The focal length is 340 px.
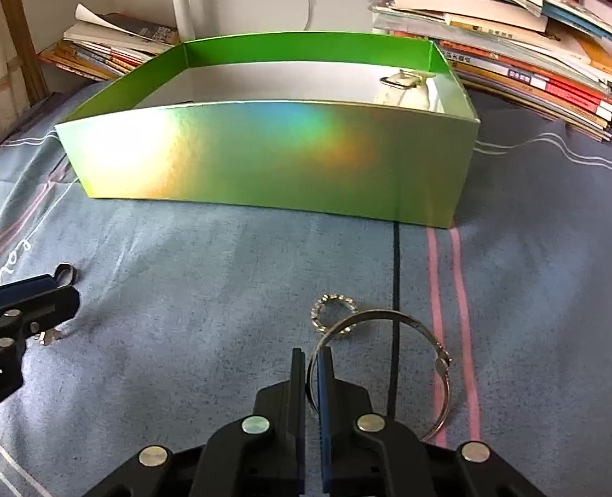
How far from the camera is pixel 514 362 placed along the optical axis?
0.133m

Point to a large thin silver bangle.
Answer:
(373, 315)

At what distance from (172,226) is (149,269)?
3.5 centimetres

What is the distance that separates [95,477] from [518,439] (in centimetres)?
18.9

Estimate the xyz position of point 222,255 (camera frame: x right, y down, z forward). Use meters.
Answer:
(-0.048, 0.004, 0.189)

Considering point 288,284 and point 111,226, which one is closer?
point 288,284

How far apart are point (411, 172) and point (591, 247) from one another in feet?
0.501

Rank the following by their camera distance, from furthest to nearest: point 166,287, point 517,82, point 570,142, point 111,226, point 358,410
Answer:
1. point 517,82
2. point 570,142
3. point 111,226
4. point 166,287
5. point 358,410

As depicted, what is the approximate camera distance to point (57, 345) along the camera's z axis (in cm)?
15.0

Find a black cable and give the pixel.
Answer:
[396, 267]

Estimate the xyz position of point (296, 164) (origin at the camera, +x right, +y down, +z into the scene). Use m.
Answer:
(-0.005, -0.046, 0.183)

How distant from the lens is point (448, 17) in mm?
269

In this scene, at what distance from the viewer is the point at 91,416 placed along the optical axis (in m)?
0.123

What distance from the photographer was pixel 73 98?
48.6cm

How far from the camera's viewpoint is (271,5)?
0.510 m

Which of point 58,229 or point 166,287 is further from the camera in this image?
point 58,229

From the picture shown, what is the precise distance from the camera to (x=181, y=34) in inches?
19.95

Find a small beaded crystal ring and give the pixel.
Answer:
[334,314]

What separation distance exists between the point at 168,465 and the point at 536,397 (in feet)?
0.499

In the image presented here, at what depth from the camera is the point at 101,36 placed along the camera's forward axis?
1.372 ft
